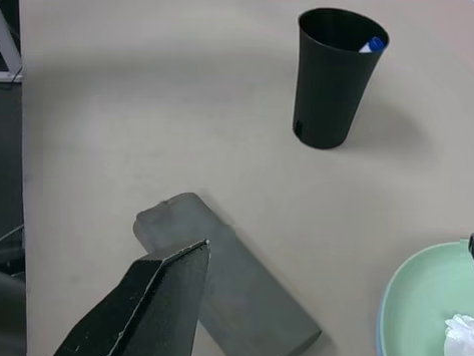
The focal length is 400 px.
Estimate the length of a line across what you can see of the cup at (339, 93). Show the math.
True span ≈ 12.8 cm
Opposite edges: (337, 145), (344, 10)
Span in the image = sqrt((344 - 337)^2 + (145 - 10)^2) = 135 px
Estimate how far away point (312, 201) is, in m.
0.362
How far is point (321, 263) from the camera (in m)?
0.318
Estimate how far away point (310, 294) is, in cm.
29.7
